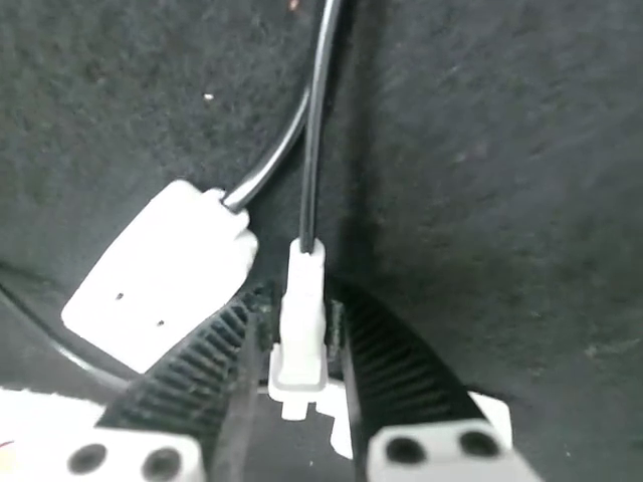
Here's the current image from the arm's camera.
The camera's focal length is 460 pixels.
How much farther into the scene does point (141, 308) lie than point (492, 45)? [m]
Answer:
0.032 meters
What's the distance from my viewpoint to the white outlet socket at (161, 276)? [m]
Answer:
0.110 meters
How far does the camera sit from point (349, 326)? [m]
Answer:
0.109 meters
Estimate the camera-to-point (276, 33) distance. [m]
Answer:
0.087 meters
